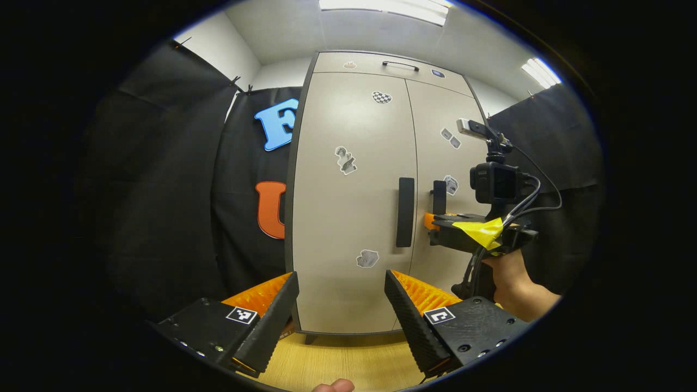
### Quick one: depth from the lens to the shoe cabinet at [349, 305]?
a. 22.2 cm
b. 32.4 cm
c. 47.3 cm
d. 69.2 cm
b. 32.4 cm

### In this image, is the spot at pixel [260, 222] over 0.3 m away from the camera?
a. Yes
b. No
a. Yes

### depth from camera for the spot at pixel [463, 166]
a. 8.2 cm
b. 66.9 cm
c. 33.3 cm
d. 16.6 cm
c. 33.3 cm

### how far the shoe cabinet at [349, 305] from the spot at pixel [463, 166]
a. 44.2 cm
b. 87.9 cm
a. 44.2 cm

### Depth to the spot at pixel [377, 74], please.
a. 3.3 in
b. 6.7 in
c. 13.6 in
c. 13.6 in

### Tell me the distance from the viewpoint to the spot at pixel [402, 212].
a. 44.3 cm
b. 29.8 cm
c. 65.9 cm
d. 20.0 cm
b. 29.8 cm

